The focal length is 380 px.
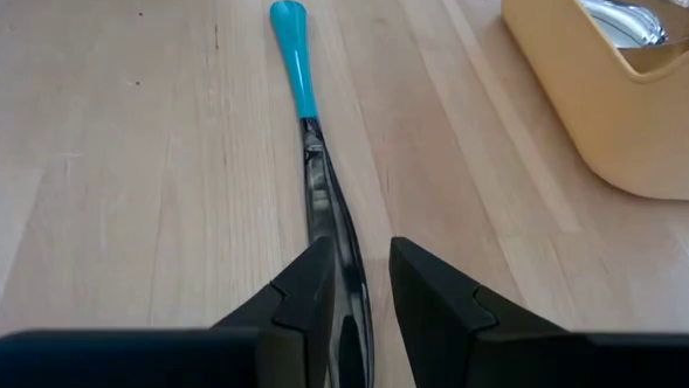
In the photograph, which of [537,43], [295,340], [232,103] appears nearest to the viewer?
[295,340]

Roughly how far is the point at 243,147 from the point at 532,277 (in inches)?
5.42

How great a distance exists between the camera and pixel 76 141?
0.158 m

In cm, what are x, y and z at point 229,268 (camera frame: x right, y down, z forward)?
(-4.3, 2.8, 14.1)

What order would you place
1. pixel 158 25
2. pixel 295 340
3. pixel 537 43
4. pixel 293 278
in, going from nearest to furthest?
pixel 295 340 → pixel 293 278 → pixel 158 25 → pixel 537 43

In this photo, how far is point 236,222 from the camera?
0.151 m

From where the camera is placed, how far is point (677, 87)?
153 millimetres

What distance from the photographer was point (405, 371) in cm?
13.3

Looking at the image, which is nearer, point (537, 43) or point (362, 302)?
point (362, 302)

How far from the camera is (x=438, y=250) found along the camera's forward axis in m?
0.161

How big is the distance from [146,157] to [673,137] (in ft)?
0.740

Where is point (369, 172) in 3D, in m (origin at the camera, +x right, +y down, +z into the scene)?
(0.011, -0.010, 0.177)

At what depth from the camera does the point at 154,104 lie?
0.581ft

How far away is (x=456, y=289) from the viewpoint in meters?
0.074

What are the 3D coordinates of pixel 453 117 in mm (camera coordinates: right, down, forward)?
(59, -42, 208)

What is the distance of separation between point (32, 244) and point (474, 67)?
9.47 inches

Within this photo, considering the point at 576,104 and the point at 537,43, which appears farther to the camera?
the point at 537,43

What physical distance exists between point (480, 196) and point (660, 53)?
138 millimetres

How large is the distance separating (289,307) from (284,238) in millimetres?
88

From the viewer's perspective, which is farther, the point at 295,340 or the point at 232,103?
the point at 232,103

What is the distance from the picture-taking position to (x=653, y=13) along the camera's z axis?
22.3 centimetres

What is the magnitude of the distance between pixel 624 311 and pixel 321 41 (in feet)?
0.661

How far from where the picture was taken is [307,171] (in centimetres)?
16.5
